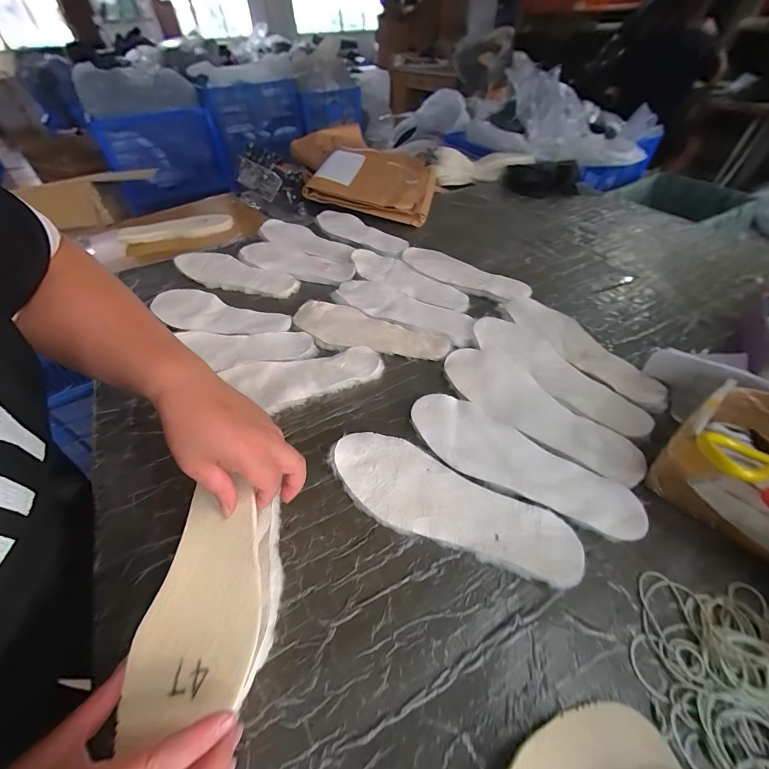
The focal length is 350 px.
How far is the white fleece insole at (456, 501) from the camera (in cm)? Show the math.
Opposite edges: (330, 451), (583, 576)
Physical size ≈ 28.6 cm
Apparent size = √((583 - 330)² + (576 - 451)²) = 282 px
Depth = focal length × physical size / apparent size = 350 × 28.6 / 282 = 35.5 cm
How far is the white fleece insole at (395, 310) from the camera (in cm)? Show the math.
Opposite edges: (340, 286), (473, 335)
Physical size ≈ 23.9 cm
Apparent size = √((473 - 340)² + (335 - 286)²) = 142 px
Depth = focal length × physical size / apparent size = 350 × 23.9 / 142 = 58.9 cm
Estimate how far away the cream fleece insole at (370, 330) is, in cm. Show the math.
Opposite edges: (295, 313), (444, 358)
Physical size ≈ 24.4 cm
Apparent size = √((444 - 295)² + (358 - 313)²) = 156 px
Depth = focal length × physical size / apparent size = 350 × 24.4 / 156 = 54.7 cm
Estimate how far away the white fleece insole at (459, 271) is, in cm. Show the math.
Opposite edges: (403, 252), (528, 298)
Physical size ≈ 25.5 cm
Apparent size = √((528 - 403)² + (298 - 252)²) = 133 px
Depth = focal length × physical size / apparent size = 350 × 25.5 / 133 = 67.1 cm
